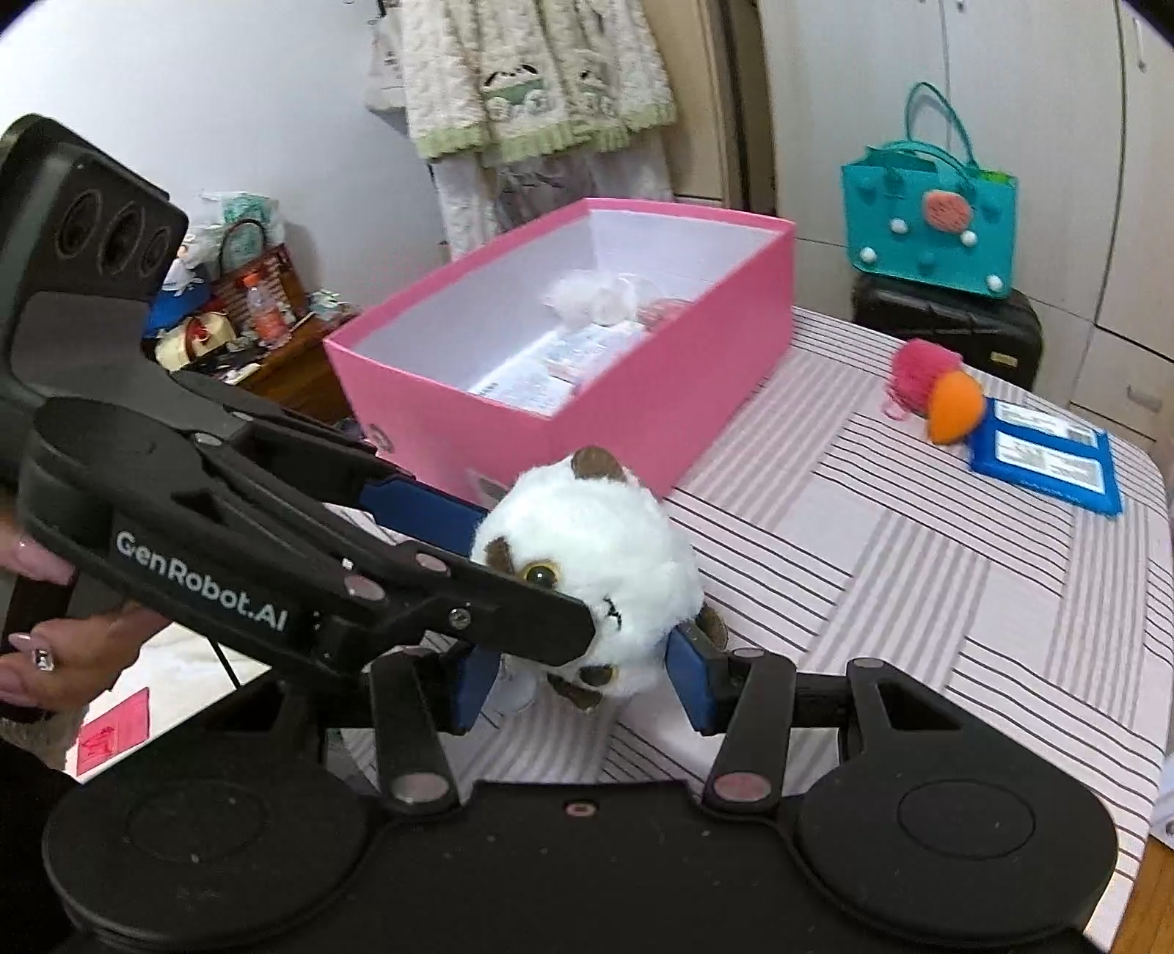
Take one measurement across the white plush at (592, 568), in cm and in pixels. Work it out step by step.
Physical size ≈ 7.1 cm
Edge pixels: (528, 471), (661, 673)
Apparent size = sqrt((661 - 528)^2 + (673 - 471)^2) = 242 px
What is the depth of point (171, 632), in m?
0.61
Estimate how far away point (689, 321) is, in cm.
27.4
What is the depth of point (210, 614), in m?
0.08
